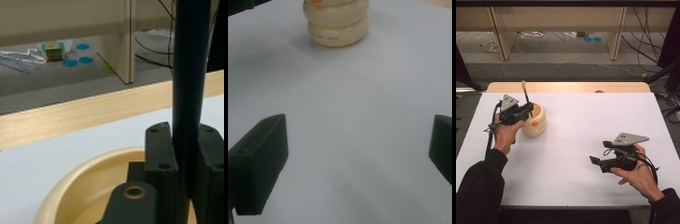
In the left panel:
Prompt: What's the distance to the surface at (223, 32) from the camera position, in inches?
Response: The camera is 53.5 inches from the surface at (223, 32).

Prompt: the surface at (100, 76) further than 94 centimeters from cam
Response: yes

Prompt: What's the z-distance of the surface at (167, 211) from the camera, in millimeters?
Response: About 77 millimeters.

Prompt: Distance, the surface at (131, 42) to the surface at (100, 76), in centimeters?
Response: About 37.2 centimeters apart.

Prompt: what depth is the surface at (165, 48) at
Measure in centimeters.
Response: Roughly 226.7 centimeters from the viewpoint.

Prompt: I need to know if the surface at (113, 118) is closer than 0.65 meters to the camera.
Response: yes

